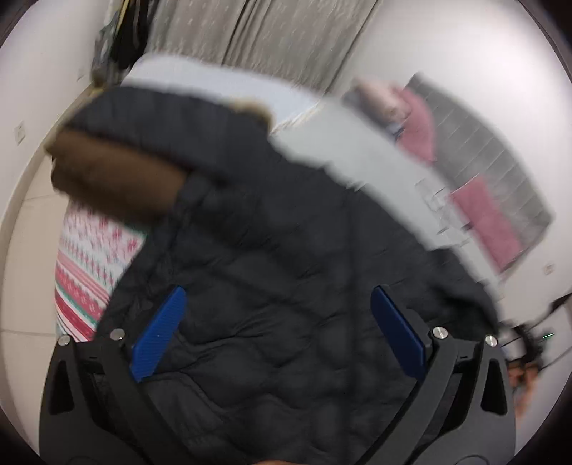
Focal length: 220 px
Question: Estimate the camera's range to the large dark quilted jacket @ column 286, row 257.
Answer: Approx. 9.9 in.

Question: Estimate the camera's range to the surface at column 424, row 233.
Answer: Approx. 29.9 in.

Question: Estimate the camera's range to the red-and-white patterned cloth @ column 89, row 265.
Answer: Approx. 7.7 in.

